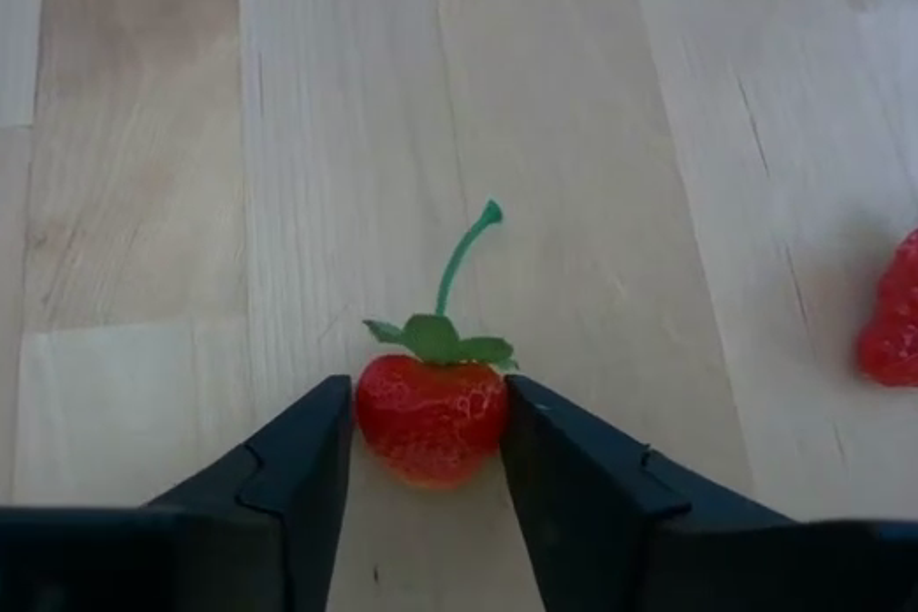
I'm teleoperating. How do I nudge the gripper in its own frame to get to the small red strawberry at (897, 336), in mm? A rough figure will do.
=> right 83 mm, then up 15 mm, then back 3 mm
